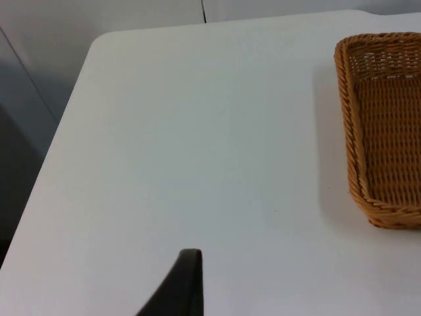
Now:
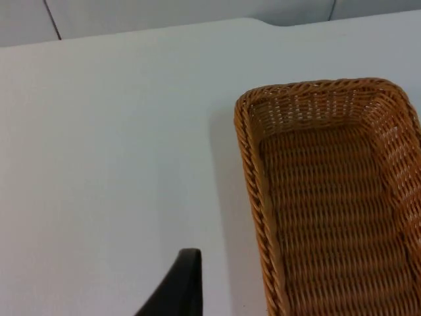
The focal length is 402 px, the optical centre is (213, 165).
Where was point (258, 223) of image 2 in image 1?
[346, 114]
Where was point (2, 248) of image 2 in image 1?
[153, 137]
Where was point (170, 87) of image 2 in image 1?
[284, 51]
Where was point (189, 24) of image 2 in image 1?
[304, 13]
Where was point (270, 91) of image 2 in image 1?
[365, 38]
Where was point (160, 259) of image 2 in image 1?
[264, 152]
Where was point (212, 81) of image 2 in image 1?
[319, 47]
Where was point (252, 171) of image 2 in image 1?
[345, 84]
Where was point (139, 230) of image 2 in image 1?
[250, 134]
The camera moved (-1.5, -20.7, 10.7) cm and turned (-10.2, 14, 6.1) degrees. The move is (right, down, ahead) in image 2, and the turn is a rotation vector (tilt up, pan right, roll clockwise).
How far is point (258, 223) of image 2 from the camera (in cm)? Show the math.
Match in image 1: (346, 114)
Lens distortion: small
With the camera's turn undone = (346, 114) rotated by (10.2, -14, -6.1) degrees = (237, 34)
Shift in y = 34 - 223 = -189 px
Pixels from centre = 34 - 165 = -131 px
Depth = (focal length * move down - pixels from centre * move ahead) / shift = (402 * (-20.7) - (-131) * 10.7) / (-189) = (-8321.4 - (-1401.7)) / (-189) = -6919.7 / (-189) = 36.6 cm
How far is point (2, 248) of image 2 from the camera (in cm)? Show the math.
Match in image 1: (153, 137)
Lens distortion: small
With the camera's turn undone = (153, 137) rotated by (10.2, -14, -6.1) degrees = (36, 71)
Shift in y = 71 - 248 = -177 px
Pixels from centre = 71 - 165 = -94 px
Depth = (focal length * move down - pixels from centre * move ahead) / shift = (402 * (-20.7) - (-94) * 10.7) / (-177) = (-8321.4 - (-1005.8)) / (-177) = -7315.6 / (-177) = 41.3 cm
